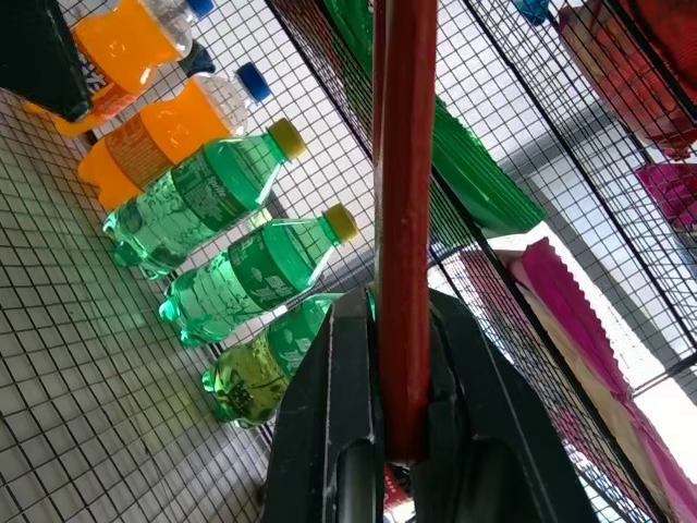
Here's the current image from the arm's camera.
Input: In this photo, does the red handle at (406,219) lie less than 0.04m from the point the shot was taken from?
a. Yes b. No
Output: b.
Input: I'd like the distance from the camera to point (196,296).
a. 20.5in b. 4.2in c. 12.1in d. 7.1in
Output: c.
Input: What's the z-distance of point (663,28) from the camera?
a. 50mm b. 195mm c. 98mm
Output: b.
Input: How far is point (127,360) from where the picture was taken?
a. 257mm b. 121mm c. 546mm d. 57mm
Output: a.
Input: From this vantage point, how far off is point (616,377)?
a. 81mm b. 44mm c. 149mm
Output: c.
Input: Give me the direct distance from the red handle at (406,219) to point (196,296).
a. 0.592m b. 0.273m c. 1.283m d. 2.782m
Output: b.
